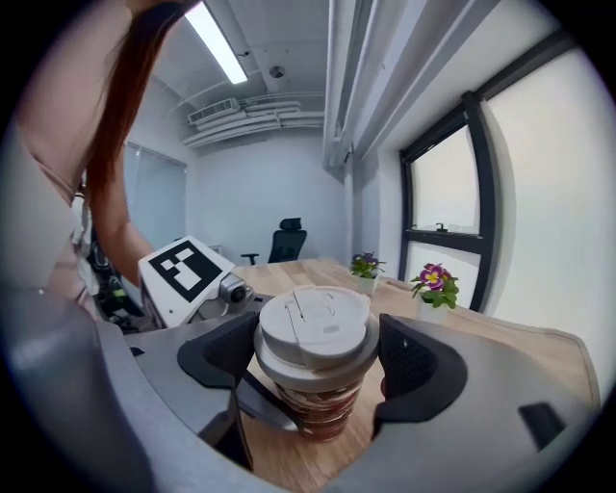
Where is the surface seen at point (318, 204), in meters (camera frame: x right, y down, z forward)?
(0.075, -0.702, 2.463)

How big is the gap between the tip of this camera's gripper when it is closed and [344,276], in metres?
0.62

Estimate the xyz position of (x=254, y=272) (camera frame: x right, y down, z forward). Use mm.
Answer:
(-342, 161, 795)

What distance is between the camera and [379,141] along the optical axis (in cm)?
123.5

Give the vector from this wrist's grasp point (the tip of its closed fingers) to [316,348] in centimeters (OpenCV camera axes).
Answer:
(0.8, -0.6, -4.9)

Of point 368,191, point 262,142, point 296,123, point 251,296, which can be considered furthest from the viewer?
point 262,142

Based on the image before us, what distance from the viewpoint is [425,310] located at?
0.921ft

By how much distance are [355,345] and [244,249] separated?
284.2cm

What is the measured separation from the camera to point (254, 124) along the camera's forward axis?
79.89 inches

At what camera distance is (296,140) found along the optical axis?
7.661ft

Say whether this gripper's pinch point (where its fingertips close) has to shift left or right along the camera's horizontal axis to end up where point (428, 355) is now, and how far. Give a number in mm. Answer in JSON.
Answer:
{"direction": "right", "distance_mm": 53}

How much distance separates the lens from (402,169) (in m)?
1.28

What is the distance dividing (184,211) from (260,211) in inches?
67.57

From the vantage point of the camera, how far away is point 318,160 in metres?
2.37

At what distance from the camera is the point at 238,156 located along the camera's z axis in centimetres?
240.2

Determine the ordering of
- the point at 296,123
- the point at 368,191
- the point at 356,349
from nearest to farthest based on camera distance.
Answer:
the point at 356,349
the point at 368,191
the point at 296,123

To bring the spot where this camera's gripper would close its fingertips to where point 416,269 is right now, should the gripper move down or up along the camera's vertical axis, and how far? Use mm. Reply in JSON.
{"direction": "down", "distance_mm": 188}

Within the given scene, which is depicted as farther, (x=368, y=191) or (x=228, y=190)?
(x=228, y=190)

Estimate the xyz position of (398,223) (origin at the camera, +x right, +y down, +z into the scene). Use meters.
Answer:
(0.887, -0.221, 1.382)

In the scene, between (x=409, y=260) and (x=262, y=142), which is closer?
(x=409, y=260)

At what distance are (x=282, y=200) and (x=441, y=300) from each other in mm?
2543

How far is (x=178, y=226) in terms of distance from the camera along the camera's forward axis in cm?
224.3

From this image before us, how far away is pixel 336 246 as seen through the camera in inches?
99.77

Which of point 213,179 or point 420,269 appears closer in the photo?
point 420,269

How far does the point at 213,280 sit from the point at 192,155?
387.6cm

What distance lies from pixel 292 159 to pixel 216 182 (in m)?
1.59

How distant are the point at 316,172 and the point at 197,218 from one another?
2.56 meters
